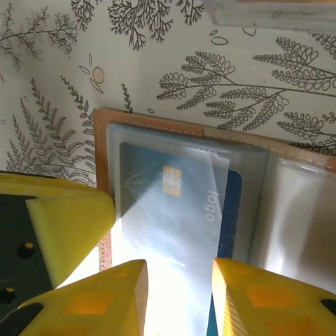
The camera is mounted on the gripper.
Q: Say how the jaws should travel, in their own frame, to arrive at the teal-blue credit card @ <228, 203>. Reply in plain English.
A: From the current fingertip position, the teal-blue credit card @ <228, 203> is reached by moving 0.016 m to the right, 0.023 m up and 0.008 m forward.
